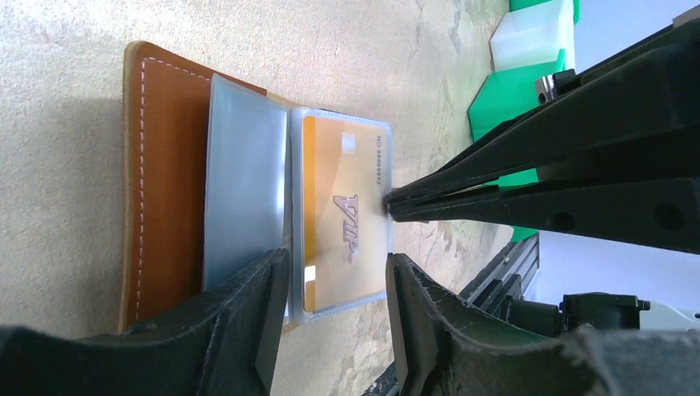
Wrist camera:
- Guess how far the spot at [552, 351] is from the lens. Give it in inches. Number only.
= 1.3
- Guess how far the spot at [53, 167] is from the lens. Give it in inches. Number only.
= 3.7
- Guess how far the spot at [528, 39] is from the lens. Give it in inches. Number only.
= 15.7
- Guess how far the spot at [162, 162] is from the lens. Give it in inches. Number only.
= 4.1
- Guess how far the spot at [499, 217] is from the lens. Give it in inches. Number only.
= 5.6
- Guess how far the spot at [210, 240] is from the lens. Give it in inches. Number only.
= 4.4
